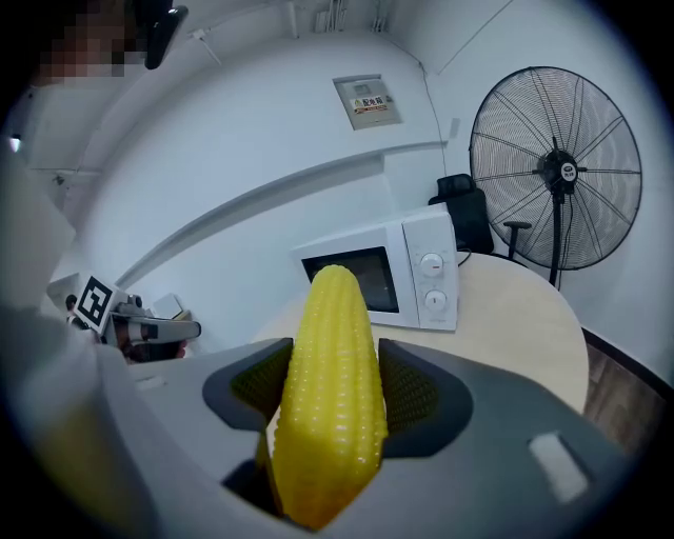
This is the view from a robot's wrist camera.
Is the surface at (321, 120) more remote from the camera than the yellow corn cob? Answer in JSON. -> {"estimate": true}
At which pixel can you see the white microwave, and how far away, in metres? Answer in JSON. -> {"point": [380, 273], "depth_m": 0.340}
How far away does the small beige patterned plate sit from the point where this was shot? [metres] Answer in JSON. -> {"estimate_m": null}
